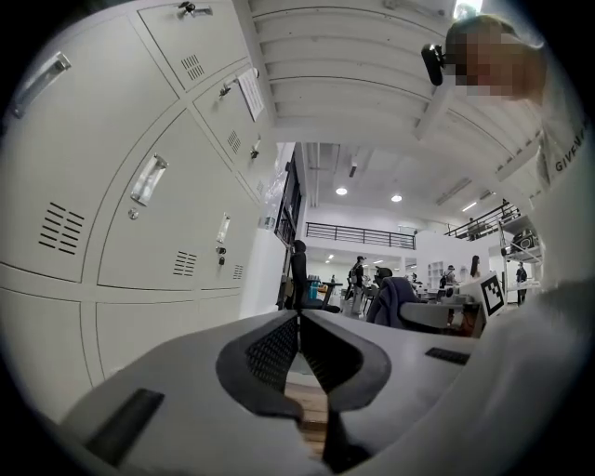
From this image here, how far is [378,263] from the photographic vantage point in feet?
21.801

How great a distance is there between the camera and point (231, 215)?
1.695ft

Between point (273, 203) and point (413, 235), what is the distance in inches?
327.23

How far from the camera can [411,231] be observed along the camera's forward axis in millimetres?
6397

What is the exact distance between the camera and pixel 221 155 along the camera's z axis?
0.397 m

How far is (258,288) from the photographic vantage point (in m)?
0.712

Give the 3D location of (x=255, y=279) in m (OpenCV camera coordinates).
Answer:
(-0.231, 0.216, 0.712)

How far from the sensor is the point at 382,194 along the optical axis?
5616mm

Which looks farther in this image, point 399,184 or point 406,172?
point 399,184

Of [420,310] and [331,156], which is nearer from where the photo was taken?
[420,310]

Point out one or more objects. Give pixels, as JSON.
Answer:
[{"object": "locker doors", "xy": [121, 232]}]

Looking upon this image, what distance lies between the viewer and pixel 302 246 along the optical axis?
1619 mm

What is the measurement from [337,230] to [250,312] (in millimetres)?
6552

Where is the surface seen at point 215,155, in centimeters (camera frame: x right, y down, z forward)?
(-26.6, -26.5, 37.0)

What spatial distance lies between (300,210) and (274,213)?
537.7 cm

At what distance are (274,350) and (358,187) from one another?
256.66 inches

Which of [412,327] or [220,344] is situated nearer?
[220,344]

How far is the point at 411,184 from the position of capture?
4553 millimetres
